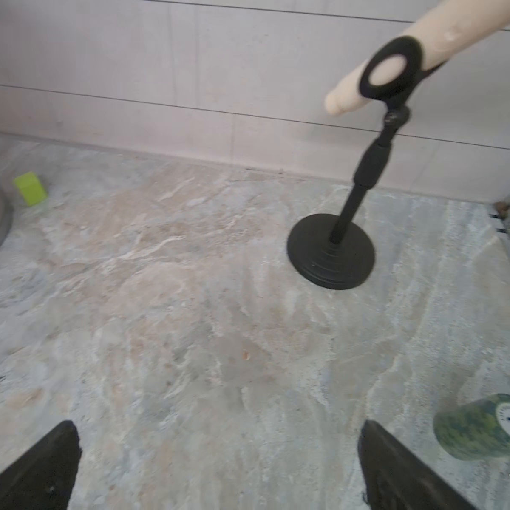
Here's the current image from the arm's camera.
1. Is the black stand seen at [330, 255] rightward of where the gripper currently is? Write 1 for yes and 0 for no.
1
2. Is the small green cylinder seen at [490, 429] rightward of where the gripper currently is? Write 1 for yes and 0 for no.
1
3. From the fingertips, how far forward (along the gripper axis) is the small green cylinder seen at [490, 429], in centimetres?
8.7 centimetres.
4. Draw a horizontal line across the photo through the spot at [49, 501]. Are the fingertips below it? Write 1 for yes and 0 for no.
0.
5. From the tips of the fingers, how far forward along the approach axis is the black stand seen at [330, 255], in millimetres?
282 millimetres.
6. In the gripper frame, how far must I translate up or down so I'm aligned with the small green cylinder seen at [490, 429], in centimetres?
Down: 11.4 centimetres.
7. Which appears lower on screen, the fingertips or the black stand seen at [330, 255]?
The fingertips.
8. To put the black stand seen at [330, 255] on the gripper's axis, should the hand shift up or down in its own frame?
Down.
